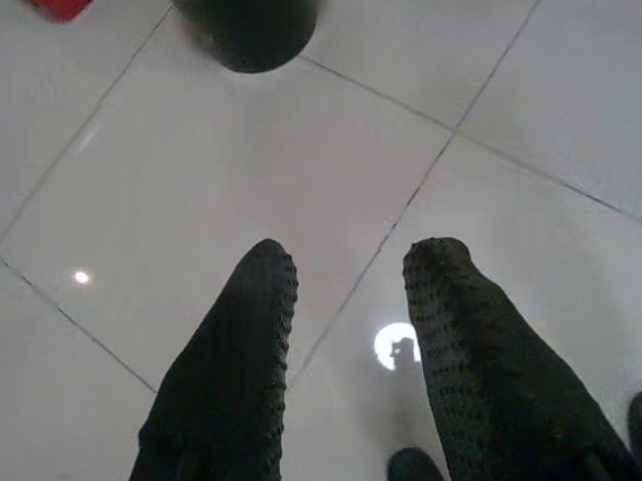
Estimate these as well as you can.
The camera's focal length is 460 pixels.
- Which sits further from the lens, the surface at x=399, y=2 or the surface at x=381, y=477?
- the surface at x=399, y=2
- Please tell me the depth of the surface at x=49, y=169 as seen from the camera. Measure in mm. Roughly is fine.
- 832 mm
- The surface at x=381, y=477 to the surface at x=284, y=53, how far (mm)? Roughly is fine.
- 674 mm
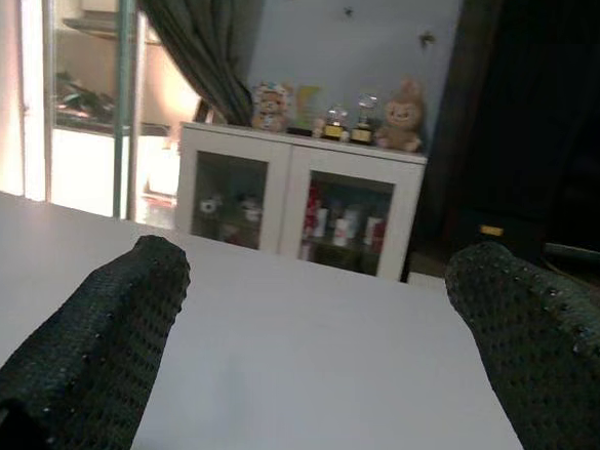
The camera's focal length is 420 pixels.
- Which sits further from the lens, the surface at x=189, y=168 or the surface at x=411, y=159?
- the surface at x=189, y=168
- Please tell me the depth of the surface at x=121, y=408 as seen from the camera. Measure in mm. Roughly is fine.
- 70 mm
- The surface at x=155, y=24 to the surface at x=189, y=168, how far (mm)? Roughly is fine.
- 551 mm
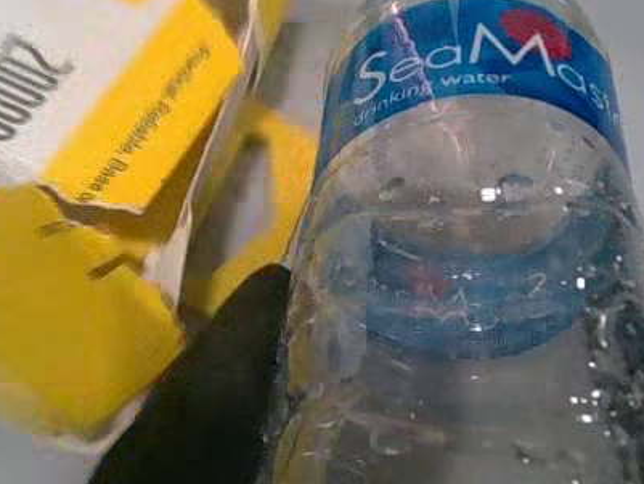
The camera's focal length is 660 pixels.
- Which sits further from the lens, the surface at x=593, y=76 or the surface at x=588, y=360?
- the surface at x=593, y=76
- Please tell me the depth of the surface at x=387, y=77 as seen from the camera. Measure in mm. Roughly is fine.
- 101 mm
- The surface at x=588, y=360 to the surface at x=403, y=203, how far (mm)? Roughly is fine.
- 32 mm
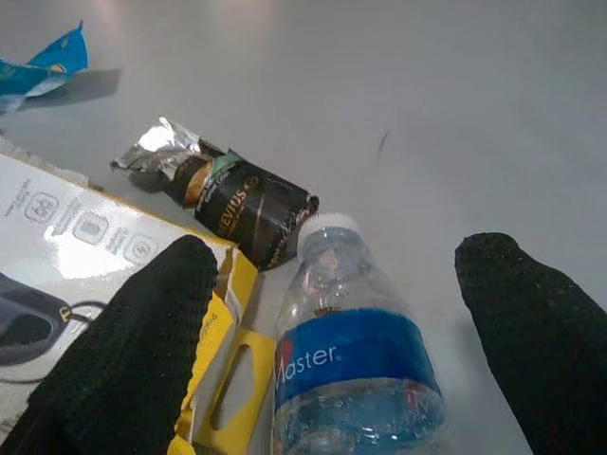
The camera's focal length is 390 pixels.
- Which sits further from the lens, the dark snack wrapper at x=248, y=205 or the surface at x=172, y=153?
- the surface at x=172, y=153
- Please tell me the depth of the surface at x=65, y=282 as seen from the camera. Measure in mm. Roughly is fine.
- 141 mm
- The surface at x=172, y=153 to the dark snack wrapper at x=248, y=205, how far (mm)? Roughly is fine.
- 63 mm
